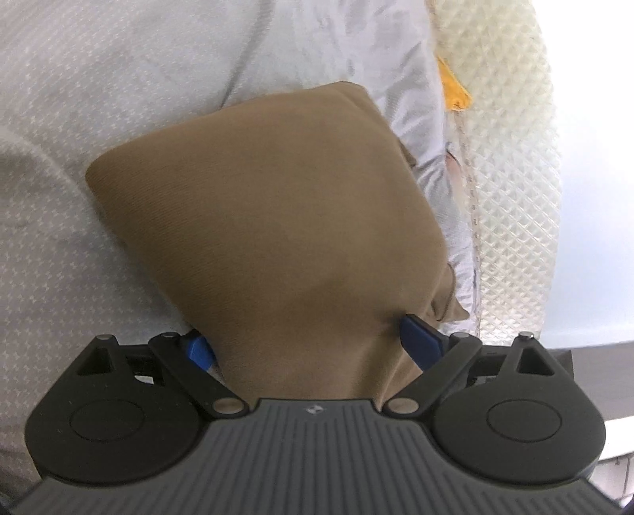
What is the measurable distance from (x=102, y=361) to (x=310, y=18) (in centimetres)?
42.9

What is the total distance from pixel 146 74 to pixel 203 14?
0.274 feet

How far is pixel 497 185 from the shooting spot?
901mm

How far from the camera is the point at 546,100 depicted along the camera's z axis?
0.66 m

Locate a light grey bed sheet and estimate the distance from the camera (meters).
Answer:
[99,79], 0.114 meters

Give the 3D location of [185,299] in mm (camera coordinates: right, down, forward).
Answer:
(-53, 20, 110)

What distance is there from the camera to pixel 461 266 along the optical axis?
72.9cm

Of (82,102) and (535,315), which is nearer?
(82,102)

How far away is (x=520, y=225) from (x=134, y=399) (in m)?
1.22

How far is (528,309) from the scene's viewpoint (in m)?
1.12

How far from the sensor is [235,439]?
0.05 metres

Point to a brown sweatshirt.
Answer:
[269, 206]

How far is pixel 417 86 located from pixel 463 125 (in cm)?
40.5

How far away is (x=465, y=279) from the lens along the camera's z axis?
2.499 ft

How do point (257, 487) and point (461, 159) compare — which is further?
point (461, 159)

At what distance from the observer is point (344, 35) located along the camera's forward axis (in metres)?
0.41

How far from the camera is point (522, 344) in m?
0.08

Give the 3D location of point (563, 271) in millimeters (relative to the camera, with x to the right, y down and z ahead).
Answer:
(1155, 104, 1041)

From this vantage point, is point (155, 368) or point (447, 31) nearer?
point (155, 368)
